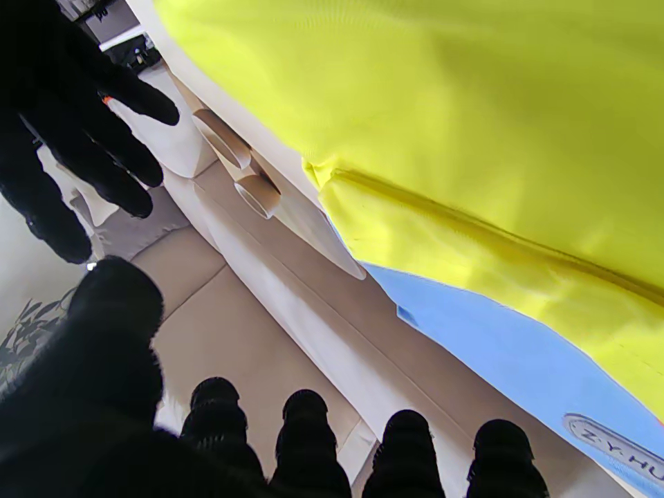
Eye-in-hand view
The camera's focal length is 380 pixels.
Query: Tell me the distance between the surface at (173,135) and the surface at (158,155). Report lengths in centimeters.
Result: 7cm.
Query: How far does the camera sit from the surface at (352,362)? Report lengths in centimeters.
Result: 54cm.
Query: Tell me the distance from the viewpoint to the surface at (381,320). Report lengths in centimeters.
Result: 56cm.
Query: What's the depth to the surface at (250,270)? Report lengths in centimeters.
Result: 68cm.
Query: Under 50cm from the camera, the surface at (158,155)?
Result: Nope.
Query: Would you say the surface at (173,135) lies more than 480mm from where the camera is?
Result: Yep.
